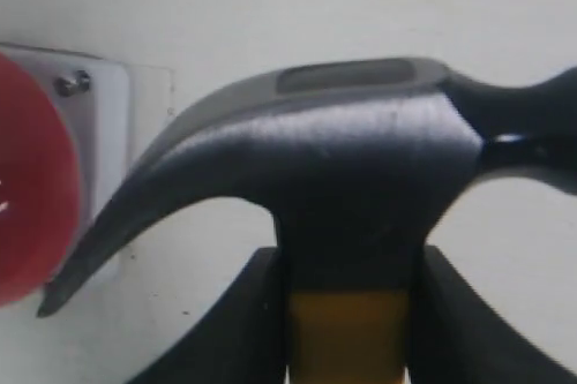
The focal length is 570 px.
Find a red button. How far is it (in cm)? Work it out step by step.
Location: (25, 165)
Edge pixels: (27, 74), (27, 294)
Size in pixels = 294 - 74 = 220 px
Actual size ≈ 7.4 cm
Distance = focal length · actual size / size in pixels = 570 · 7.4 / 220 = 19.2 cm
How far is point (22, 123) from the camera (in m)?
0.18
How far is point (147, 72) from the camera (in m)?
0.23
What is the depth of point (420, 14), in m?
0.21
